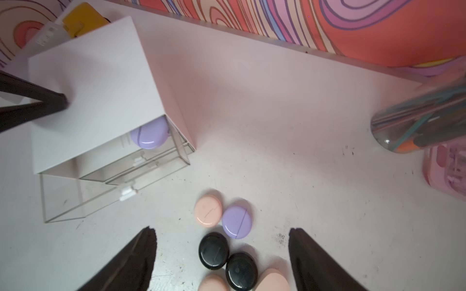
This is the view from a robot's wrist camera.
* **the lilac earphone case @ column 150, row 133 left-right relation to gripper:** Left.
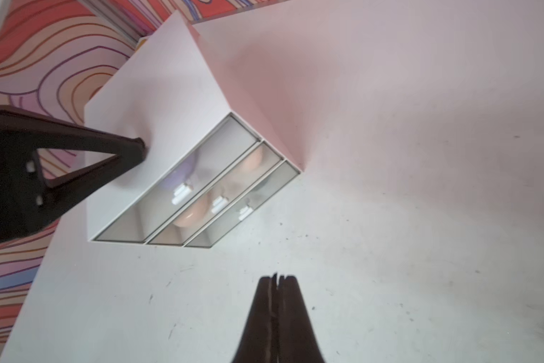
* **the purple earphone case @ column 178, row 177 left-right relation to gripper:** Left.
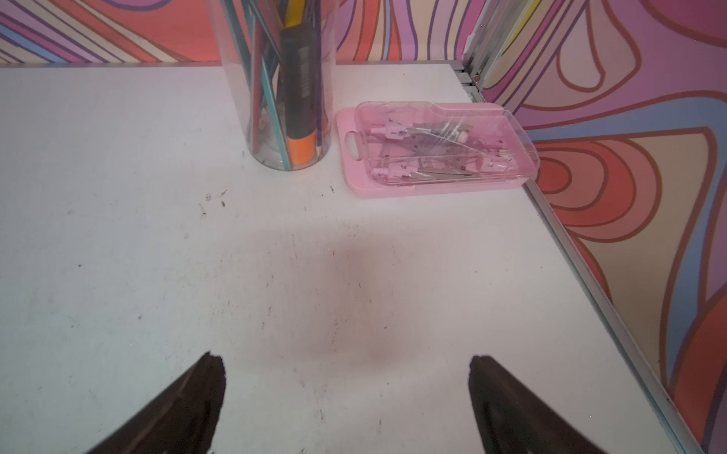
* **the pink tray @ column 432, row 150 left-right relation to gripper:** Right.
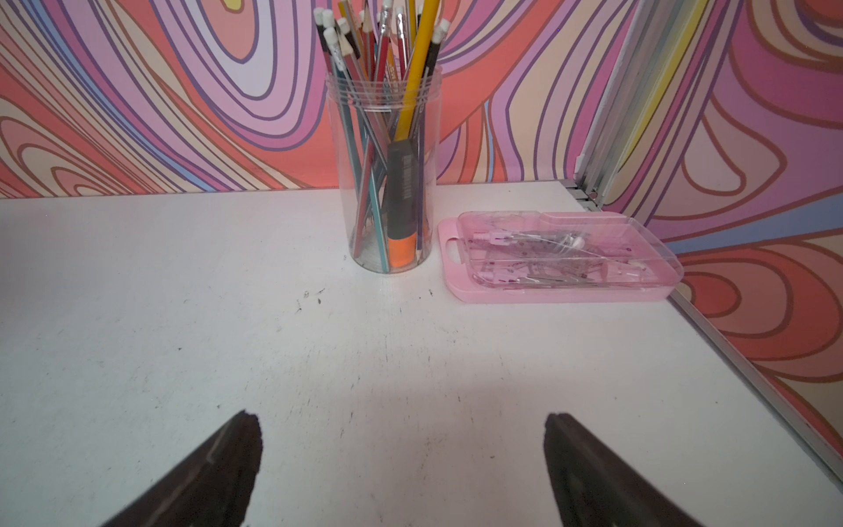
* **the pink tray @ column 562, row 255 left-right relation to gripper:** Right.
